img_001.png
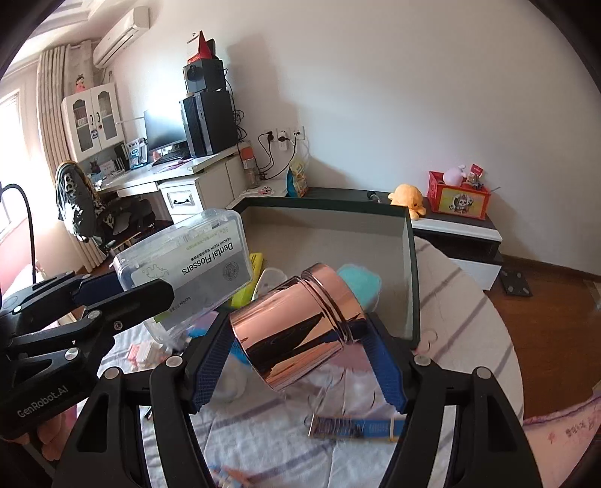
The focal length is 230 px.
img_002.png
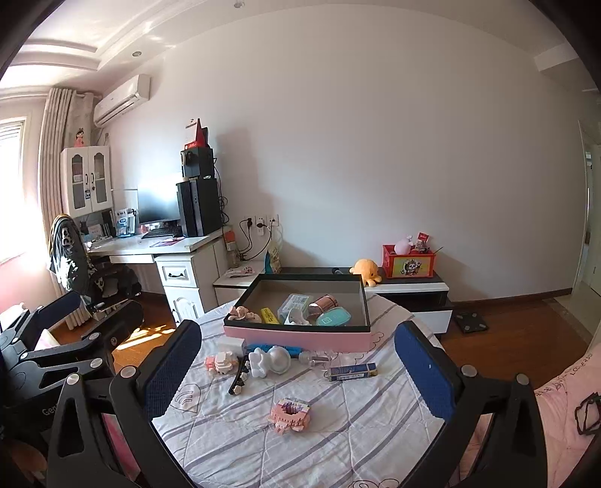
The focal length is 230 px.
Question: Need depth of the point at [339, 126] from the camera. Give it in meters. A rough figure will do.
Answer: 1.35 m

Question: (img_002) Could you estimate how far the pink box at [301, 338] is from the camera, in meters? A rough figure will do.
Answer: 0.40 m

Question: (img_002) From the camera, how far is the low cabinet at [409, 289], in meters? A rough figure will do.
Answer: 1.22 m

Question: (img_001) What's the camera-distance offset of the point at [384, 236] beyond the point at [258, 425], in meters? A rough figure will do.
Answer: 0.19 m

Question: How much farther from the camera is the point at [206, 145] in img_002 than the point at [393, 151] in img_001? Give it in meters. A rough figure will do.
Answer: 0.27 m

